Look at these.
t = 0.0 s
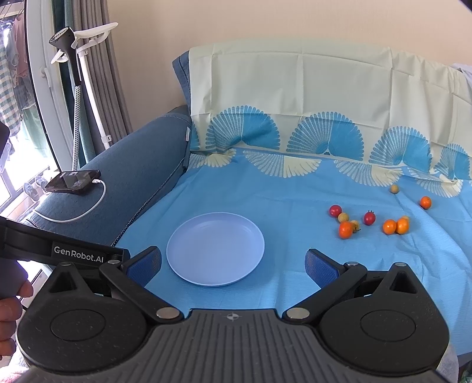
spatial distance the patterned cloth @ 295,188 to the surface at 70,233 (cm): 53.8
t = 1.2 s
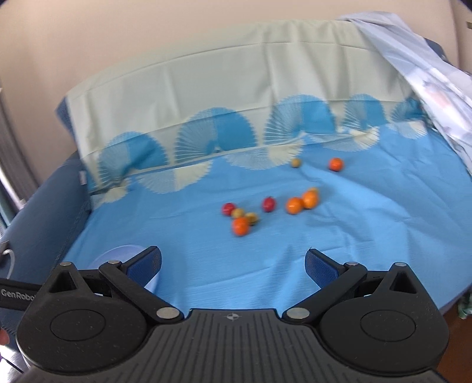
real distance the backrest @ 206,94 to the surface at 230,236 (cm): 43.6
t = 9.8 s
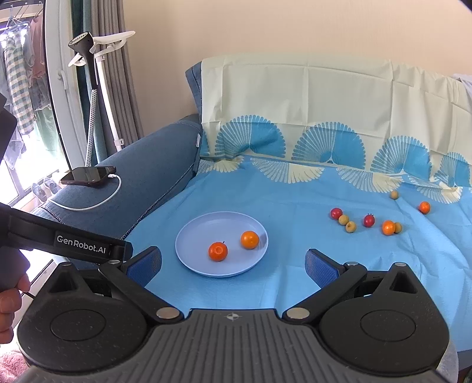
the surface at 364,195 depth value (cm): 56.2
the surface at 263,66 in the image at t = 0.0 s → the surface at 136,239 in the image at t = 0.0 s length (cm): 61.1
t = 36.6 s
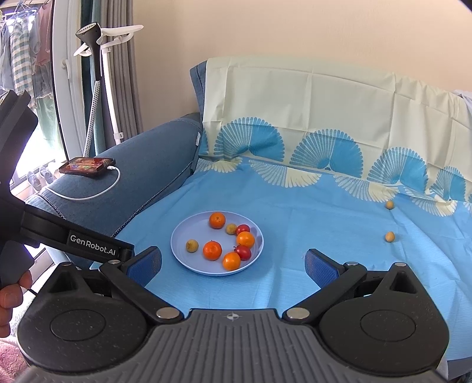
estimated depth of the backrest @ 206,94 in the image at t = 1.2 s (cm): 61.6
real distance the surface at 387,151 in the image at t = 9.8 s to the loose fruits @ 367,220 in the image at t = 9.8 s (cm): 34.3
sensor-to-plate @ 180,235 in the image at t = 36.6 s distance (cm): 46.5
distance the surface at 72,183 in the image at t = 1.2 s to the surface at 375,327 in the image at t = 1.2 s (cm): 77.5
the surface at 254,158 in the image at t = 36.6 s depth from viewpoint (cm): 77.5
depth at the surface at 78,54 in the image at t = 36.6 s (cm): 63.1
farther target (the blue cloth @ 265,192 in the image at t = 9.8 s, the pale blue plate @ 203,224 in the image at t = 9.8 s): blue cloth
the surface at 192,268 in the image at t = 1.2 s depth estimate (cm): 39.0
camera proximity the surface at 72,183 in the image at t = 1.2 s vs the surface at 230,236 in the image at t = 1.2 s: surface at 230,236 in the image at t = 1.2 s
